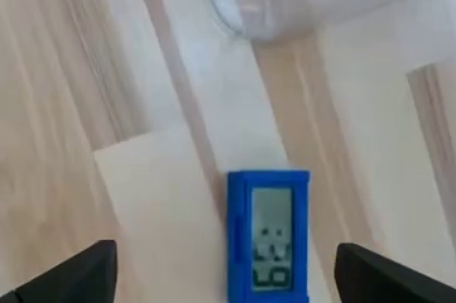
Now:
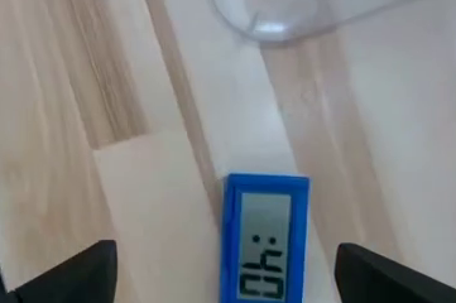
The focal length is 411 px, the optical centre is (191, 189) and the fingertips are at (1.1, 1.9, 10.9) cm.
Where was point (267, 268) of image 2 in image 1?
[276, 258]
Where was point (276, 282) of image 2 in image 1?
[283, 271]
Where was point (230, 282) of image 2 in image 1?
[246, 274]
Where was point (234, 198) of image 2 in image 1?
[245, 194]
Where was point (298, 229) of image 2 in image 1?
[301, 220]
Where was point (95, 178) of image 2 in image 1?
[98, 181]
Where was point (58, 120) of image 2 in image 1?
[53, 119]
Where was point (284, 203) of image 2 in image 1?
[287, 197]
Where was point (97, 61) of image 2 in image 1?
[94, 57]
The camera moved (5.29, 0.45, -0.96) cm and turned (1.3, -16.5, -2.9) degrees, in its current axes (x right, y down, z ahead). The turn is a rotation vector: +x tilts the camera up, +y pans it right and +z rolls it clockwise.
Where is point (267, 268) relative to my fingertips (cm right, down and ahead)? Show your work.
In image 1: (276, 258)
Lens distortion: small
Without the rotation = (276, 258) rotated by (-1.3, 16.5, 2.9) degrees = (407, 284)
Parallax in x = 407 - 267 = 140 px
Pixels from centre = 407 - 191 = 216 px
Depth = (focal length × move right - pixels from centre × move ahead) / parallax = (411 × 5.29 - 216 × (-0.96)) / 140 = (2174.19 - (-207.36)) / 140 = 2381.55 / 140 = 17.0 cm
Right of the camera = (x - centre x) × depth / focal length = (267 - 191) × 17.0 / 411 = 3.1 cm
Down from the camera = (y - centre y) × depth / focal length = (268 - 189) × 17.0 / 411 = 3.3 cm
Offset = (right, down, depth) - fingertips = (3.1, 3.3, 17.0) - (1.1, 1.9, 10.9) = (2.0, 1.4, 6.1) cm
Between the fingers? no
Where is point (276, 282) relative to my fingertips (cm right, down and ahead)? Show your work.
In image 1: (283, 271)
Lens distortion: small
Without the rotation = (283, 271) rotated by (-1.3, 16.5, 2.9) degrees = (415, 299)
Parallax in x = 415 - 276 = 139 px
Pixels from centre = 415 - 191 = 224 px
Depth = (focal length × move right - pixels from centre × move ahead) / parallax = (411 × 5.29 - 224 × (-0.96)) / 139 = (2174.19 - (-215.04)) / 139 = 2389.23 / 139 = 17.2 cm
Right of the camera = (x - centre x) × depth / focal length = (276 - 191) × 17.2 / 411 = 3.6 cm
Down from the camera = (y - centre y) × depth / focal length = (282 - 189) × 17.2 / 411 = 3.9 cm
Offset = (right, down, depth) - fingertips = (3.6, 3.9, 17.2) - (1.1, 1.9, 10.9) = (2.5, 2.0, 6.3) cm
Between the fingers? no
